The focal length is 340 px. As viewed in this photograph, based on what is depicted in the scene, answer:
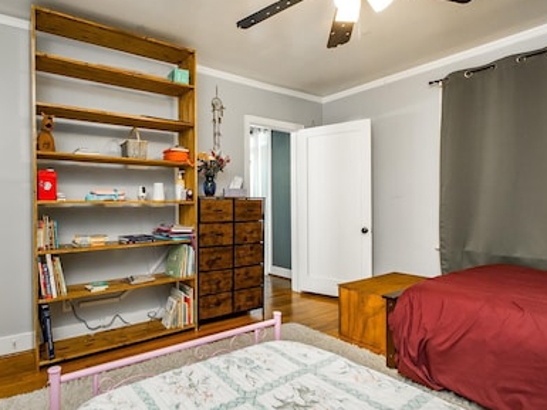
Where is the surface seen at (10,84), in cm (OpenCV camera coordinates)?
(-199, -92, 217)

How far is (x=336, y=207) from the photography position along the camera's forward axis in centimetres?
424

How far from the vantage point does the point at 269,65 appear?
3586 millimetres

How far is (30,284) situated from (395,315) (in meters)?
2.65

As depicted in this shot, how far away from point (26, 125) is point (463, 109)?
152 inches

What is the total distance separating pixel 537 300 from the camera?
2.15 meters

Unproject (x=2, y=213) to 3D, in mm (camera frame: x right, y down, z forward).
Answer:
(-2038, 65, 2148)

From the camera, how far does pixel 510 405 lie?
2.01m

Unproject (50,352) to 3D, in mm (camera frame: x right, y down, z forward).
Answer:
(-1558, 1036, 2073)

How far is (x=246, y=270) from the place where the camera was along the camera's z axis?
10.9 feet

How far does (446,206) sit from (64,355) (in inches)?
143

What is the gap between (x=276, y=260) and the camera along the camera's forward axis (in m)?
5.46

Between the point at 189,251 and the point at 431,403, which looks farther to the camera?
the point at 189,251

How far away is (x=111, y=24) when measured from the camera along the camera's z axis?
249cm

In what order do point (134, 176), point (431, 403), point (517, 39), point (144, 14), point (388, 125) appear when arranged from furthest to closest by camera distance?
1. point (388, 125)
2. point (517, 39)
3. point (134, 176)
4. point (144, 14)
5. point (431, 403)

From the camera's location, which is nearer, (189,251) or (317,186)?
(189,251)

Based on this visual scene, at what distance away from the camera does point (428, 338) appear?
7.46 feet

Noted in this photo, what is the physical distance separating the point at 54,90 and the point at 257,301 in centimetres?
266

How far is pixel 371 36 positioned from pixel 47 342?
3557 mm

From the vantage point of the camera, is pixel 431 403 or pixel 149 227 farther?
pixel 149 227

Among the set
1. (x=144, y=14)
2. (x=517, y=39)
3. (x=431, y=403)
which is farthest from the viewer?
(x=517, y=39)

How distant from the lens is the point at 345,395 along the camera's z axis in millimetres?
1205

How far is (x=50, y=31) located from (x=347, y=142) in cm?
319
